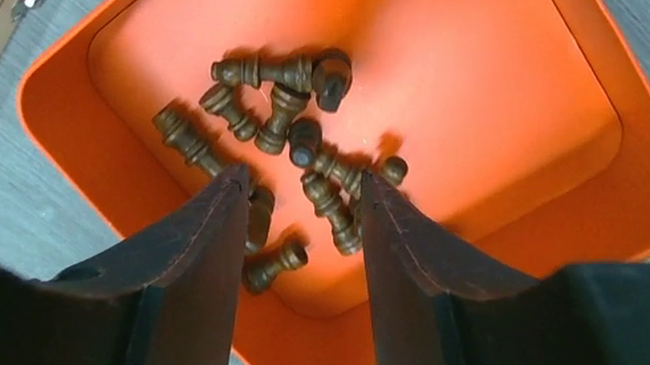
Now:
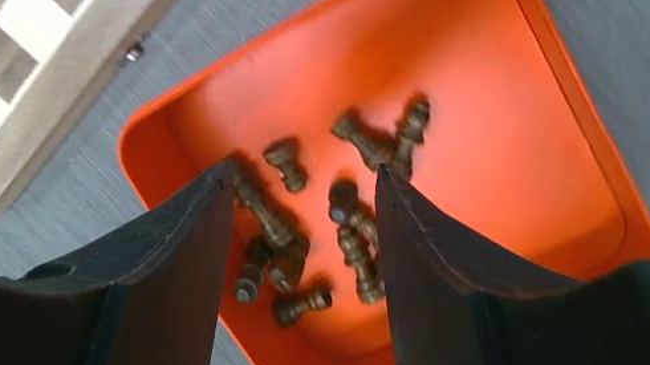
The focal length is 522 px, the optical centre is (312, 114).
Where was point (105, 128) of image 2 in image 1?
[14, 93]
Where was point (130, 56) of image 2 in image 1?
[29, 2]
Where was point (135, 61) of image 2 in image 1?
[37, 8]
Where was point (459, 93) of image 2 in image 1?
[424, 0]
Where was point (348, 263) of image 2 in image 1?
[319, 213]
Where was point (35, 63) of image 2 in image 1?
out of view
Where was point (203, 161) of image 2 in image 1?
[137, 118]
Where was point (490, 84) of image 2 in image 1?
out of view
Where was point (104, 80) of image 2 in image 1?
[1, 35]
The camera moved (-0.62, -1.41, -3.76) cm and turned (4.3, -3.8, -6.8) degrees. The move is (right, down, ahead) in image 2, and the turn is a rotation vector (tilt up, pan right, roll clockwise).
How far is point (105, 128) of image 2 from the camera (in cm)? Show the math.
In image 1: (14, 93)
Lens distortion: small
Corrected for the turn = (14, 93) rotated by (-4.3, 3.8, 6.8) degrees = (61, 100)
Shift in x = 61 − 105 = -44 px
Pixels from centre = 61 − 312 = -251 px
Depth = (focal length × move right − pixels from centre × move ahead) / shift = (522 × (-0.62) − (-251) × (-3.76)) / (-44) = (-323.64 − 943.76) / (-44) = -1267.4 / (-44) = 28.8 cm
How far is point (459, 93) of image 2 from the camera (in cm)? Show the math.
In image 1: (424, 0)
Lens distortion: small
Corrected for the turn = (424, 0) rotated by (-4.3, 3.8, 6.8) degrees = (470, 55)
Shift in y = 55 − 93 = -38 px
Pixels from centre = 55 − 114 = -59 px
Depth = (focal length × move down − pixels from centre × move ahead) / shift = (522 × (-1.41) − (-59) × (-3.76)) / (-38) = (-736.02 − 221.84) / (-38) = -957.86 / (-38) = 25.2 cm
